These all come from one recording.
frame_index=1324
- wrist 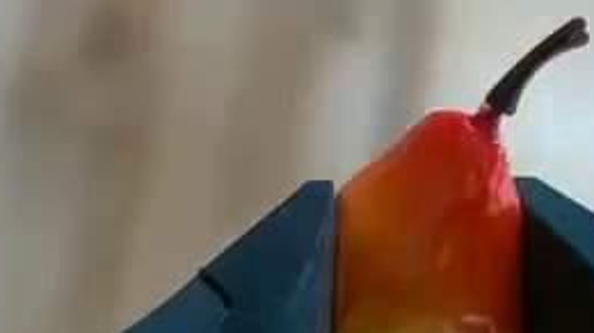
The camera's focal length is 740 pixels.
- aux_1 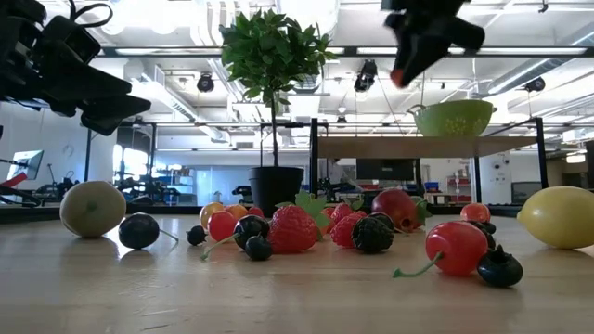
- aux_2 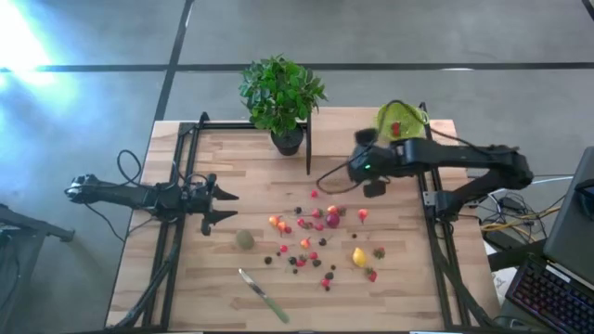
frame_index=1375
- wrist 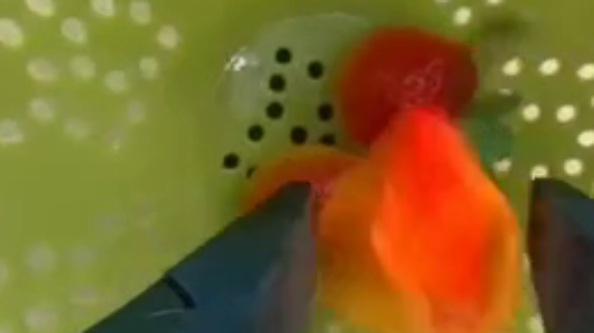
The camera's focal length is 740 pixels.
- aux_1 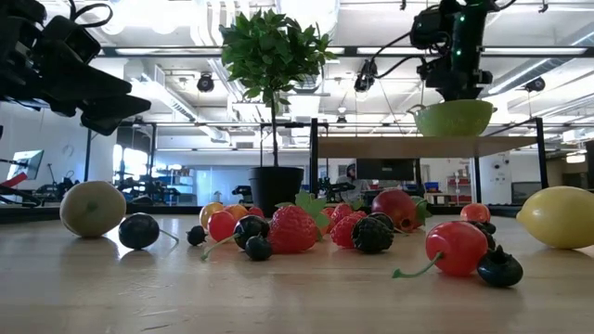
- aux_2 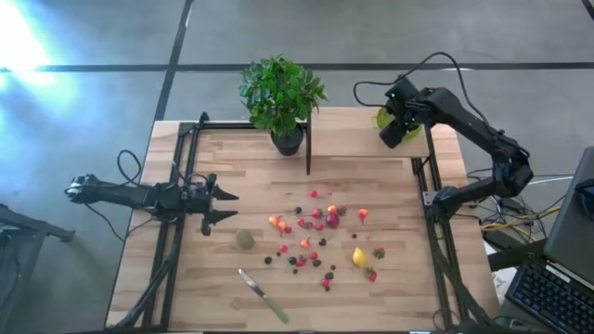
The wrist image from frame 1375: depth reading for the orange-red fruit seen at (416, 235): 105 mm
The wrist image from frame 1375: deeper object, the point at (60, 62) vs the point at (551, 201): The point at (60, 62)
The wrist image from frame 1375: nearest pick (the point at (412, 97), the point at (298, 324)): The point at (298, 324)
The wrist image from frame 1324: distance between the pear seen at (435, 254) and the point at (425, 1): 123 mm
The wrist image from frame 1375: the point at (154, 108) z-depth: 133 mm
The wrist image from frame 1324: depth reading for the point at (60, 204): 304 mm
